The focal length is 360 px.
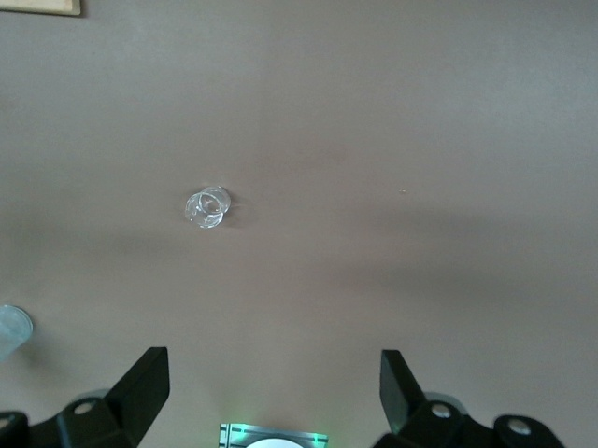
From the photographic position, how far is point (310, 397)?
632mm

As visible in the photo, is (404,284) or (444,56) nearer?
(444,56)

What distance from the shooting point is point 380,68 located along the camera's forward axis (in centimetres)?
47.2

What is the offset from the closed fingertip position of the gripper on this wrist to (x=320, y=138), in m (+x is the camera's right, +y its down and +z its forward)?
(0.036, -0.180, 0.337)

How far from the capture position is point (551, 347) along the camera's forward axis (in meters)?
0.592

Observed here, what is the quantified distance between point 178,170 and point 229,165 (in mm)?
74

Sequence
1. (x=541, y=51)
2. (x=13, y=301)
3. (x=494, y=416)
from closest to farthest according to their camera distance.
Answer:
(x=541, y=51)
(x=13, y=301)
(x=494, y=416)

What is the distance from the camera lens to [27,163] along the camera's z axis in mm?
520

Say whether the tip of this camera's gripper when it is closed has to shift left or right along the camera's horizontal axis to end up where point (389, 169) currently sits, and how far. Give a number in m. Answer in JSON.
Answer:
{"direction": "right", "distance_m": 0.135}

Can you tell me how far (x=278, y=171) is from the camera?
0.515 m

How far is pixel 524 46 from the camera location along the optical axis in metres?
0.460

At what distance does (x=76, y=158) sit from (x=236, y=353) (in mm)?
391

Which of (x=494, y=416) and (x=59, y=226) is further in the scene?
(x=494, y=416)

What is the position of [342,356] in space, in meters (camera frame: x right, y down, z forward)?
(0.069, 0.219, 0.606)

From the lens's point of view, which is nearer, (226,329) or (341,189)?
(341,189)

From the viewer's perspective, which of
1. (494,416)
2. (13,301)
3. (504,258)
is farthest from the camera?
(494,416)

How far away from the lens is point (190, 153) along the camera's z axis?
51.1 centimetres

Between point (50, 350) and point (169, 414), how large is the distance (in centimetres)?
23.4

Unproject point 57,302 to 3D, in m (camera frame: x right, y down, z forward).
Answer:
(-0.400, 0.127, 0.587)

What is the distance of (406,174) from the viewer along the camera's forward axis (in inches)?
20.19

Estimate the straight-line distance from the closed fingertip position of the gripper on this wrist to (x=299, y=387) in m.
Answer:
0.514

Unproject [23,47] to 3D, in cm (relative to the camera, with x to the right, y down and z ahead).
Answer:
(-36.6, -23.6, 47.4)

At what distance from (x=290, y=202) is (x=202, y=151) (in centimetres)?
14.3

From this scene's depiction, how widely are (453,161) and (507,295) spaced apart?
0.775 feet

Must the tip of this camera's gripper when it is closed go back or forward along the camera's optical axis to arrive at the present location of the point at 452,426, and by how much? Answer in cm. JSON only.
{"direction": "back", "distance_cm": 6.6}

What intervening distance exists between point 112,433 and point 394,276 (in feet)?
1.675

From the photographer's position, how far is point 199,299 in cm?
57.9
